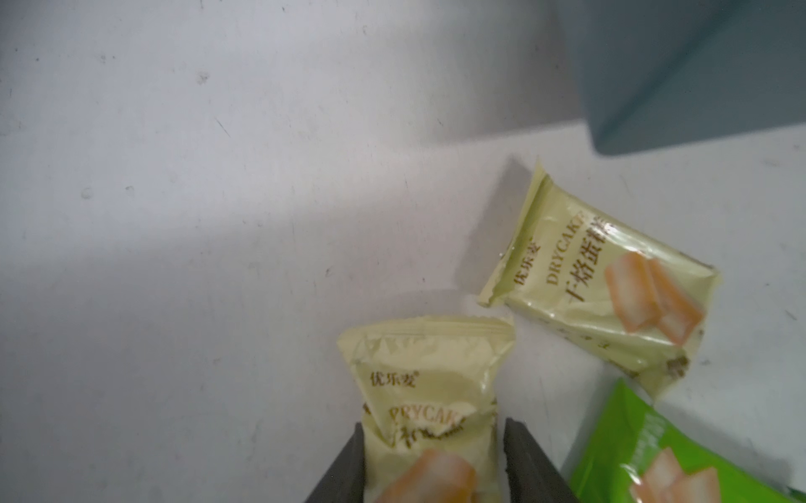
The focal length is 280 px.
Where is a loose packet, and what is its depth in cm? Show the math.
Pixel: (601, 283)
Opposite edges: (571, 341), (633, 229)
Size in pixels = √((633 − 571)² + (341 − 229)²) = 128 px
Actual size ≈ 4.5 cm
Distance = focal length × actual size ÷ size in pixels = 280 × 4.5 ÷ 128 = 9.8 cm
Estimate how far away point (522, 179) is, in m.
0.123
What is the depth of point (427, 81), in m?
0.131
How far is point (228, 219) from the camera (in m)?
0.118
